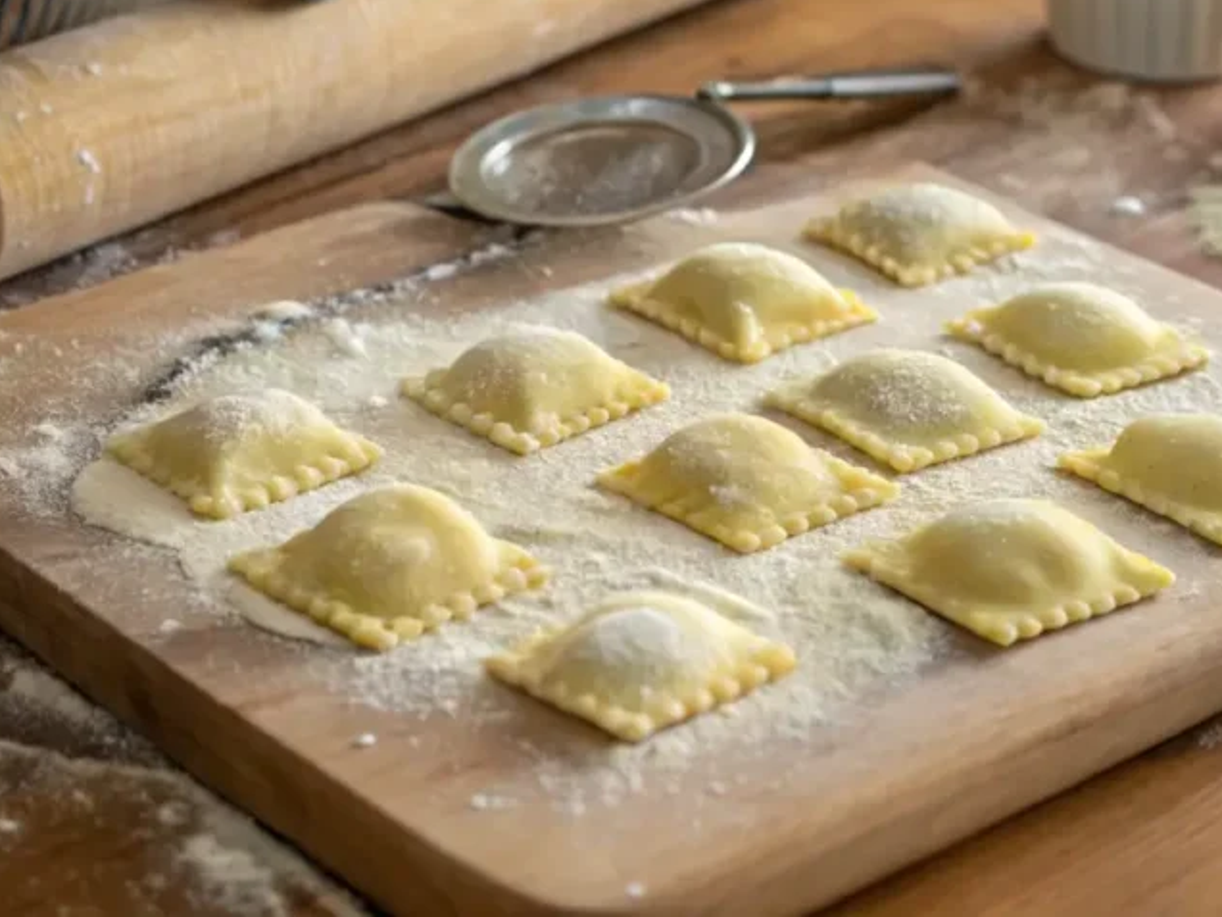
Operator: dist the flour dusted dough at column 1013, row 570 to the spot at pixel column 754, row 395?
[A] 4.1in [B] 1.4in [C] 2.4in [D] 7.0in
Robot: A
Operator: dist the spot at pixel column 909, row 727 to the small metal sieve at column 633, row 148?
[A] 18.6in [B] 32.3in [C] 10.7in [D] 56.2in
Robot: C
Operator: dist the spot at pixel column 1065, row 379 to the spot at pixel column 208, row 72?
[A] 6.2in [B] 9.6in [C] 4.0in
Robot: B
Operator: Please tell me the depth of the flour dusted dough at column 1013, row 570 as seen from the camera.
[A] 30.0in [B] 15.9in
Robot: A
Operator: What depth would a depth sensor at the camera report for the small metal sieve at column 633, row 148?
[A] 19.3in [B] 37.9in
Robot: B
